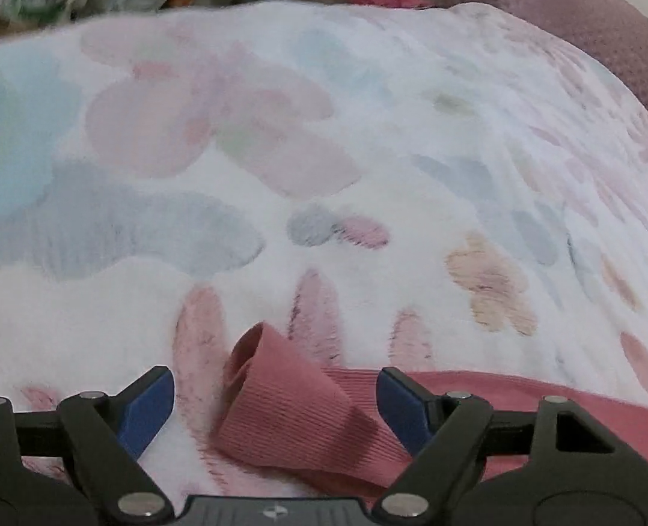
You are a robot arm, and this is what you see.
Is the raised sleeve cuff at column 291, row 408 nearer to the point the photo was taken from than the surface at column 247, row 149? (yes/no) yes
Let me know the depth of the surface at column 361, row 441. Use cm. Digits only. 15.3
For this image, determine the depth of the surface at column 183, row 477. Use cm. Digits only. 14.6
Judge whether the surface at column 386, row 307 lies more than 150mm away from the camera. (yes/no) yes
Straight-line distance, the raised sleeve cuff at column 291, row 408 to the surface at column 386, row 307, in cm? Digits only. 11.8
